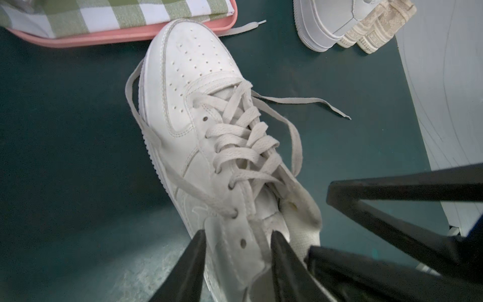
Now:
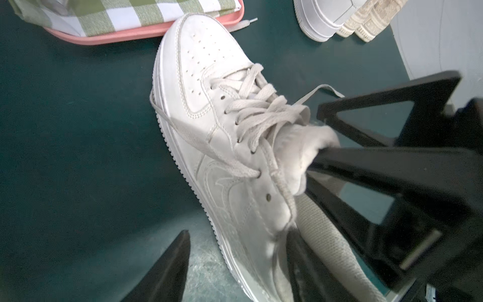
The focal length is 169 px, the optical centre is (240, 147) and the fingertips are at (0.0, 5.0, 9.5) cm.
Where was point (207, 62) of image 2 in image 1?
[192, 75]
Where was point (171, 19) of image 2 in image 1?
[155, 22]
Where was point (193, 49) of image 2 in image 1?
[178, 61]
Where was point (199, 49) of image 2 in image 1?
[185, 61]
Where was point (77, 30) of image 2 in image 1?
[45, 31]
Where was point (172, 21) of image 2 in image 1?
[156, 25]
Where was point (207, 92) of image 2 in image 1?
[190, 110]
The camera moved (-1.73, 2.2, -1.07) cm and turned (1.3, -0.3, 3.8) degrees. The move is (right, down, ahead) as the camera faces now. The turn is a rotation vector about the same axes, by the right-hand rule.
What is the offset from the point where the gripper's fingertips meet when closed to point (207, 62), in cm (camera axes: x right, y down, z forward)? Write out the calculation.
Same point in image 1: (192, 75)
Lens distortion: small
With the camera's turn undone = (192, 75) rotated by (-1.3, 0.3, -3.8) degrees = (189, 83)
Disparity in y = 83 - 62 = 21 px
Pixels from centre = 83 - 147 = -64 px
Depth = (focal length · move down - pixels from centre · move ahead) / disparity = (169 · 2.2 - (-64) · (-1.07)) / 21 = (371.8 - 68.48) / 21 = 303.32 / 21 = 14.4 cm
Right of the camera ≈ -2.8 cm
Down from the camera ≈ -6.9 cm
Offset = (right, down, depth) - fingertips = (-2.8, -6.9, 14.4) - (0.0, 5.0, 9.5) = (-2.8, -11.9, 4.9) cm
Would closing now pinch that exact spot? no
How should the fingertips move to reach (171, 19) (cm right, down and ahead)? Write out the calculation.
Same point in image 1: (155, 22)
Lens distortion: small
With the camera's turn undone = (155, 22) rotated by (-1.3, 0.3, -3.8) degrees = (150, 34)
Disparity in x = 150 - 171 = -21 px
Pixels from centre = 150 - 240 = -90 px
Depth = (focal length · move right - pixels from centre · move ahead) / disparity = (169 · (-1.73) - (-90) · (-1.07)) / (-21) = (-292.37 - 96.3) / (-21) = -388.67 / (-21) = 18.5 cm
Right of the camera ≈ -7.5 cm
Down from the camera ≈ -13.2 cm
Offset = (right, down, depth) - fingertips = (-7.5, -13.2, 18.5) - (0.0, 5.0, 9.5) = (-7.5, -18.2, 9.0) cm
Would closing now pinch that exact spot? no
